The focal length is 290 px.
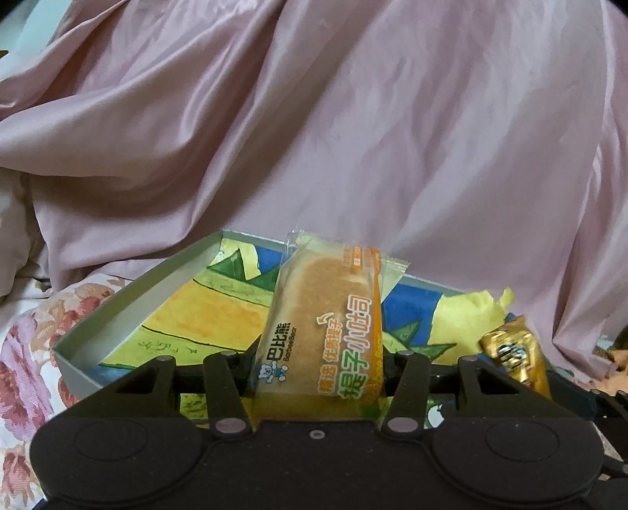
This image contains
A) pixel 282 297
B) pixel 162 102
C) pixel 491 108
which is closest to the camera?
pixel 282 297

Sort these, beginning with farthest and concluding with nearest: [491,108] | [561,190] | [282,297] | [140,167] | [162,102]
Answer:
[561,190] → [491,108] → [140,167] → [162,102] → [282,297]

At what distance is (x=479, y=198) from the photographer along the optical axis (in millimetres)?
315

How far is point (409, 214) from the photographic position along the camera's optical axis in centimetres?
34.2

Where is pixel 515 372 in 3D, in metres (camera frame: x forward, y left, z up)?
(0.164, -0.141, -0.072)

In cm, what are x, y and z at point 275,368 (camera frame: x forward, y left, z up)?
(9.8, 1.4, -3.4)

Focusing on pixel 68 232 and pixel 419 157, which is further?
pixel 419 157

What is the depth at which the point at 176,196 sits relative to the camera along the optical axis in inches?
11.39

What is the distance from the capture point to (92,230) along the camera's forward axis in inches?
9.39

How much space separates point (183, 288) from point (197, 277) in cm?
2.5

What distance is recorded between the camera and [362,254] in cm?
14.4

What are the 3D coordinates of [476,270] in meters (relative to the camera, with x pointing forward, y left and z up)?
(0.378, -0.230, 0.000)

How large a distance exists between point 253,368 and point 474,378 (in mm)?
75

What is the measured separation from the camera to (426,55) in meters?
0.29

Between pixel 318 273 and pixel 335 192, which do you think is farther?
pixel 335 192

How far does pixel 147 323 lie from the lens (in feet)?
0.63

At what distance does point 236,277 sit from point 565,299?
0.53m

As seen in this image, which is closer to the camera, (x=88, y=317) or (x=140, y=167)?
(x=88, y=317)

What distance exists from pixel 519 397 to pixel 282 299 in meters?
0.10

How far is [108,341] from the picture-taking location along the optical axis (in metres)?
0.15

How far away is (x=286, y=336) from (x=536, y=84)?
0.39 m

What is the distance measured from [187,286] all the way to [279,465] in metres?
0.23

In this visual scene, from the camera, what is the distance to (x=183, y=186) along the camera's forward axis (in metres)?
0.28
